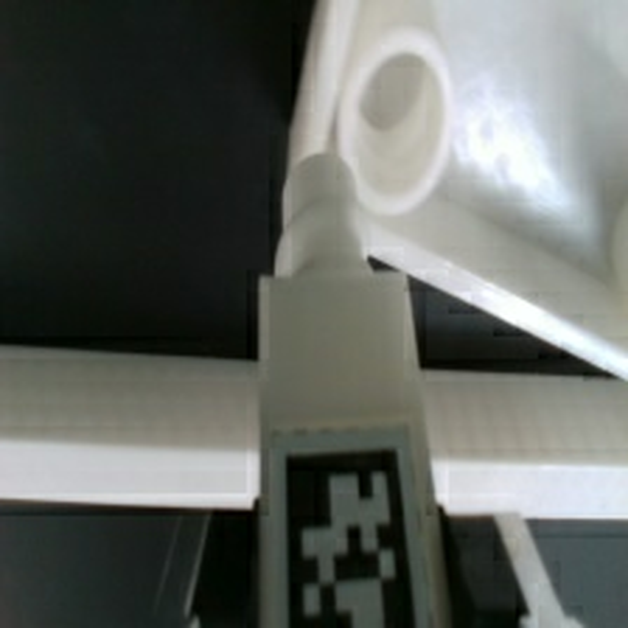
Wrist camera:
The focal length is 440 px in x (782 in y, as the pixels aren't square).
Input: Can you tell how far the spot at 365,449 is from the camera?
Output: I'd estimate 0.073 metres.
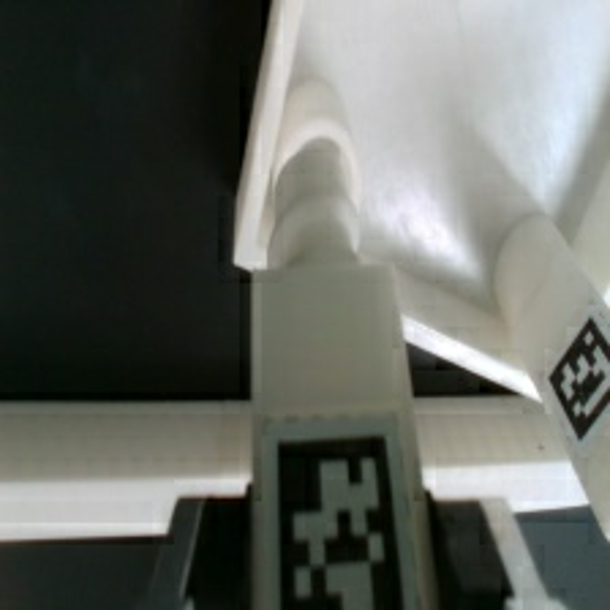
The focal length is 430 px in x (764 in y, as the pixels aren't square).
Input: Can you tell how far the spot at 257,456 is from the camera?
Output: I'd estimate 0.072 metres.
